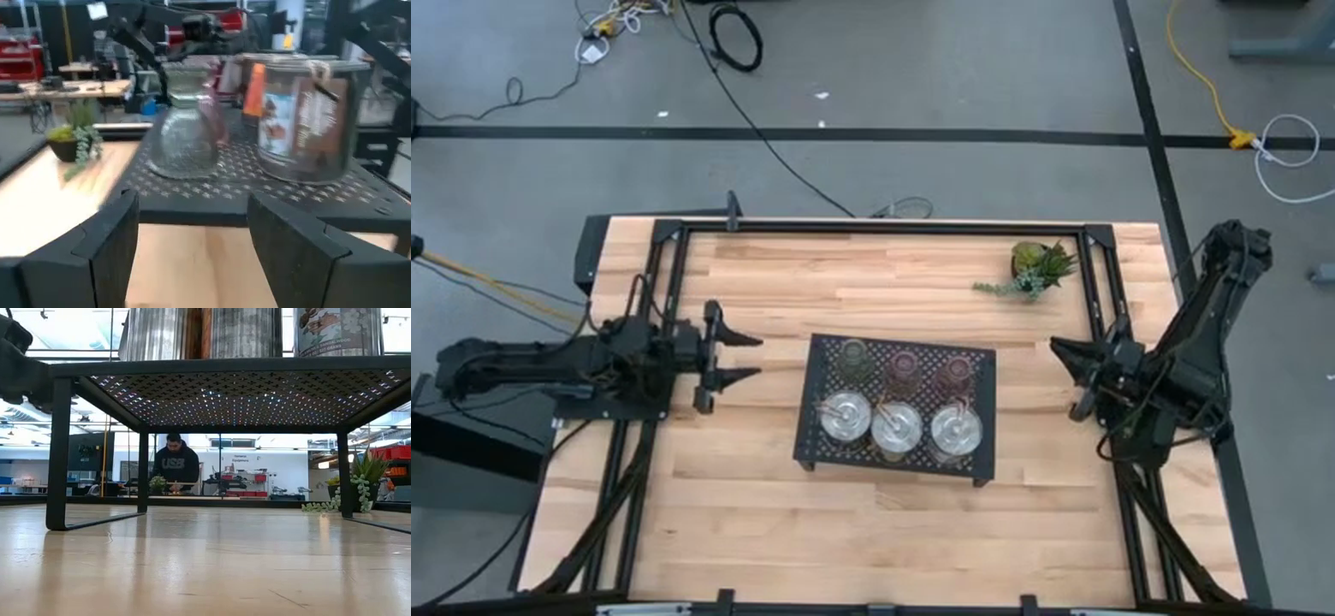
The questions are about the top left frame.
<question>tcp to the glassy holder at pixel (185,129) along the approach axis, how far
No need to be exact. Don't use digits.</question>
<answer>five inches</answer>
